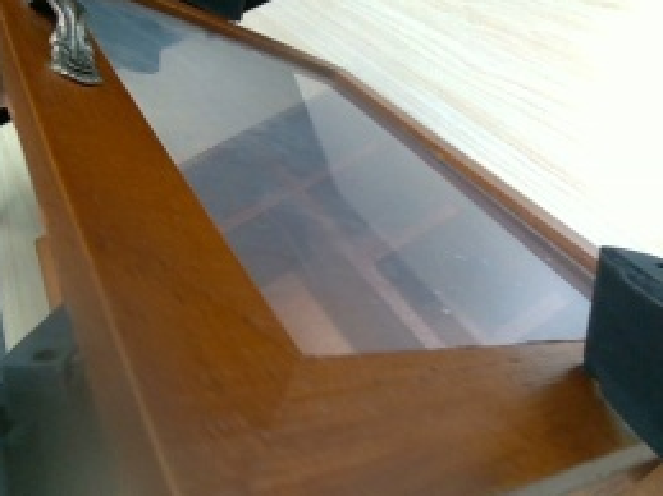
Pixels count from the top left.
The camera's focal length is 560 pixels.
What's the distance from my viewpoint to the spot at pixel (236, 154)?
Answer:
Approximately 19.8 cm.
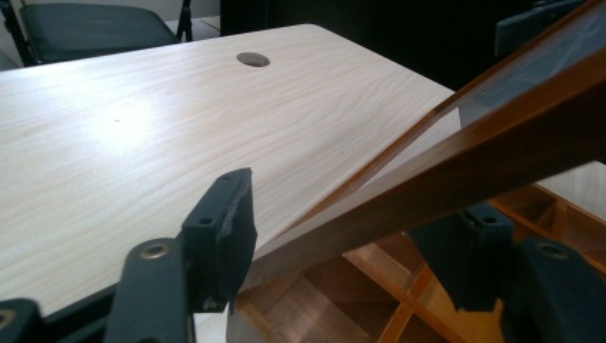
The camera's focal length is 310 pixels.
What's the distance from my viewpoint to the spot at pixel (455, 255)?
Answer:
Approximately 7.7 cm.
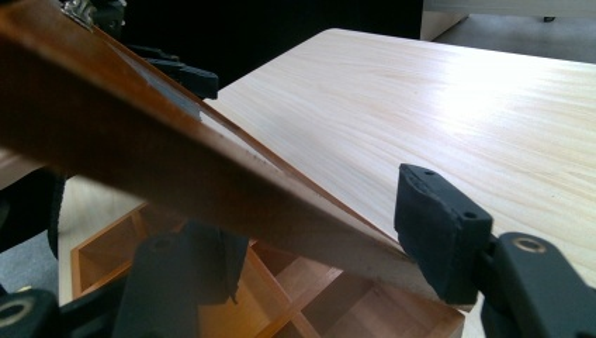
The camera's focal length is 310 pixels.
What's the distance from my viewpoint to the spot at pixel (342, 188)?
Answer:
Approximately 31.7 cm.
